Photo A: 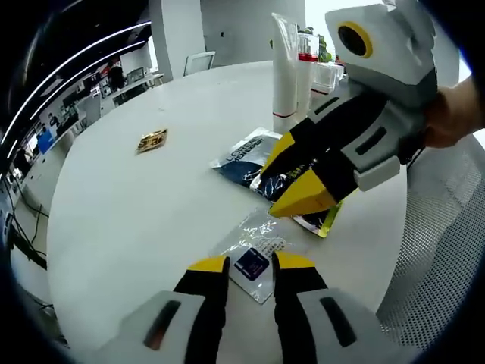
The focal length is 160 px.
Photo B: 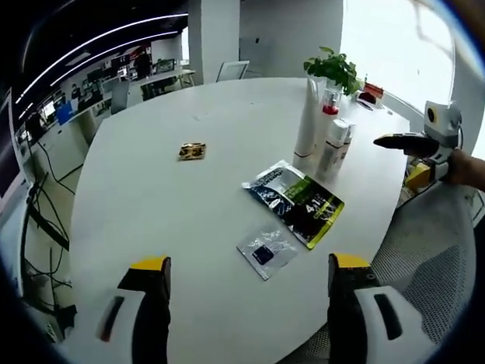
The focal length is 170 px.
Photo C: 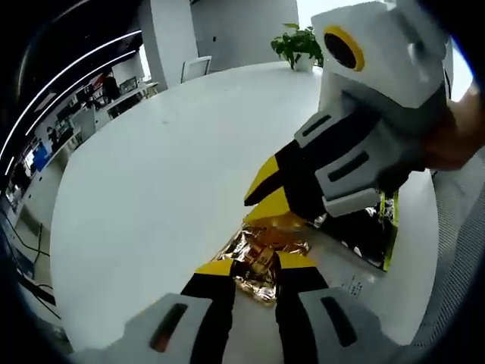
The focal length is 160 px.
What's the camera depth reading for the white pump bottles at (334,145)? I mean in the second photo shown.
About 24.8 centimetres from the camera.
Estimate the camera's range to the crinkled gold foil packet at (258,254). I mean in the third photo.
Depth: 12.4 centimetres.
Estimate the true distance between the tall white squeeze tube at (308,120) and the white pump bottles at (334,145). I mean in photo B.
About 6.3 centimetres apart.
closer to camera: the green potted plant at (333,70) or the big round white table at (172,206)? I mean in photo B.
That's the big round white table.
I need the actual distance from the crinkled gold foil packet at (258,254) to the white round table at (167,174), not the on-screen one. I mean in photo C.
Around 16.8 centimetres.
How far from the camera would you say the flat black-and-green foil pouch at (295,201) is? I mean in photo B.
Depth: 26.5 centimetres.
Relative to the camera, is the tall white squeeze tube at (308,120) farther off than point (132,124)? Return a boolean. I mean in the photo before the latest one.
False
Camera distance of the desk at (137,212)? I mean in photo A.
About 16.1 centimetres from the camera.
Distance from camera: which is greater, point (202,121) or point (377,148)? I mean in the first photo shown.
Point (202,121) is further.
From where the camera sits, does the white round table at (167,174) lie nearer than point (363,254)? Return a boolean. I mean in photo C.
False
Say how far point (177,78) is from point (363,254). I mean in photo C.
Straight line: 295.9 centimetres.
